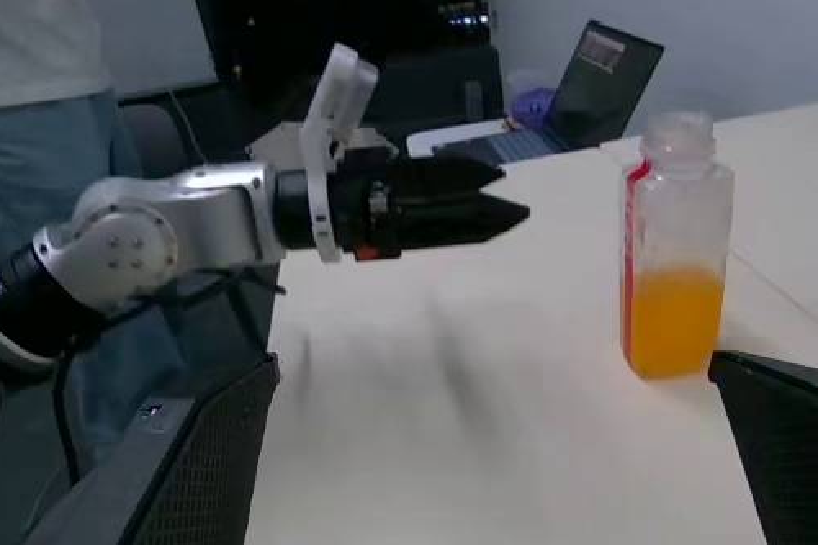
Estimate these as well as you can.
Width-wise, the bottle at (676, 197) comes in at 2.3 inches.
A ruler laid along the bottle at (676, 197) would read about 6.2 inches.
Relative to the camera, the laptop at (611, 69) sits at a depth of 44.1 inches.
